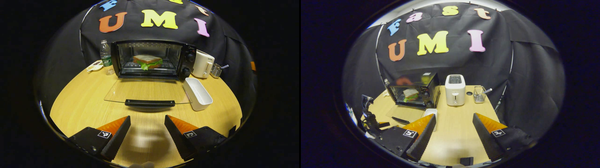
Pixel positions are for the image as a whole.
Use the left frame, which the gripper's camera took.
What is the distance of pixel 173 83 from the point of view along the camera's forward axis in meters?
0.300

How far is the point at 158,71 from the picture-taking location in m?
0.301

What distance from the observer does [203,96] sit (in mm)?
215

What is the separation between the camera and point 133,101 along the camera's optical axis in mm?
190

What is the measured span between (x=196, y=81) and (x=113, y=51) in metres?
0.351

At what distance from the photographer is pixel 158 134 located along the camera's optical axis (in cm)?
15.0

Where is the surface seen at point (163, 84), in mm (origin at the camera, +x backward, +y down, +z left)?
(-299, -6, -61)

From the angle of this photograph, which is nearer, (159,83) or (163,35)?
(159,83)

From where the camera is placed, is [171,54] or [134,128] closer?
[134,128]

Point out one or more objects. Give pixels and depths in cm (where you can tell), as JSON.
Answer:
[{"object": "door handle", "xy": [149, 103], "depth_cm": 18.7}, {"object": "boxy black oven", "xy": [151, 58], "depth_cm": 30.7}, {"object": "flat glass door", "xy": [147, 90]}]

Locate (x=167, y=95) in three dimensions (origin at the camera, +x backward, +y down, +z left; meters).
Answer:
(-0.250, 0.039, -0.064)

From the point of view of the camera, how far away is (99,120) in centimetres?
16.7

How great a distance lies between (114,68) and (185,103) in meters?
0.312

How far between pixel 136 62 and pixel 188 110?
305mm

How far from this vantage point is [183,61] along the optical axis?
0.247 meters

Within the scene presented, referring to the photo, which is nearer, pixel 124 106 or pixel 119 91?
pixel 124 106

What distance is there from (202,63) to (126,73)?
0.367 meters

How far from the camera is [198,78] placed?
1.112ft
